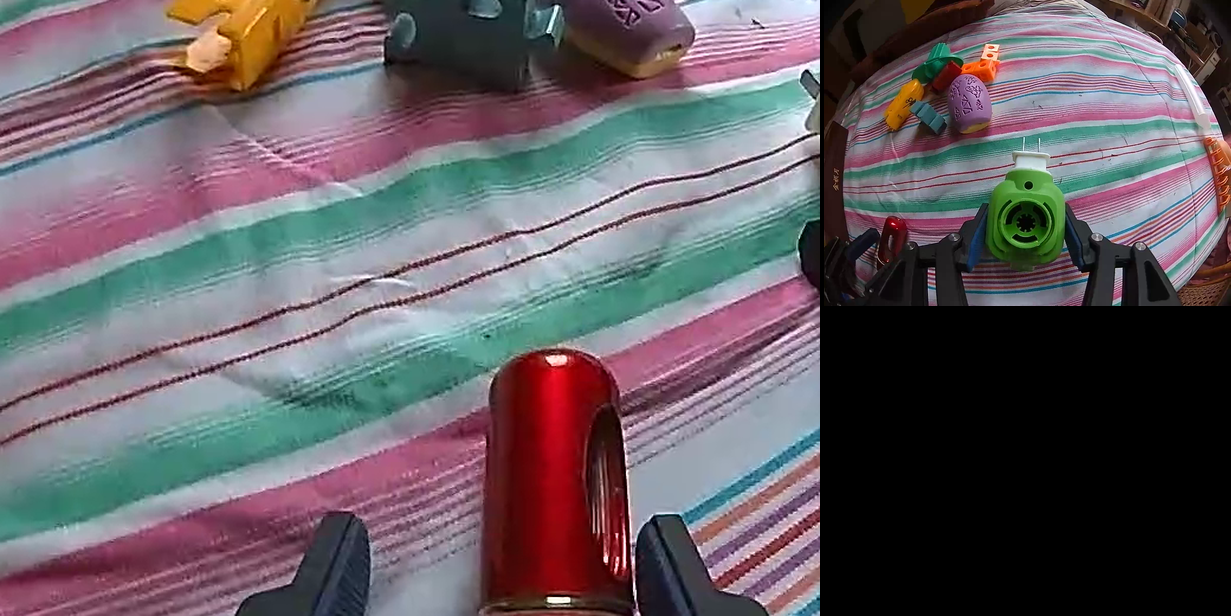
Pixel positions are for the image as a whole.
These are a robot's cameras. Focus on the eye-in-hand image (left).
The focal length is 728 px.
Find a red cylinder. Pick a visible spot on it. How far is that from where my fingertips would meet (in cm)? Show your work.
Where the fingertips would meet: at (497, 525), depth ≈ 13.1 cm
Red cylinder: at (556, 553), depth ≈ 11.2 cm
Forward = object depth - fingertip depth = 11.2 - 13.1 = -1.9 cm
Right of the fingertips ≈ 1.0 cm
Down from the fingertips ≈ 0.0 cm
Distance = sqrt(forward^2 + right^2 + down^2) = sqrt((-1.9)^2 + 1.0^2 + 0.0^2) = 2.1 cm
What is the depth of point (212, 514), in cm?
12.9
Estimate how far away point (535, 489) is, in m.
0.119
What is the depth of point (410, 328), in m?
0.158
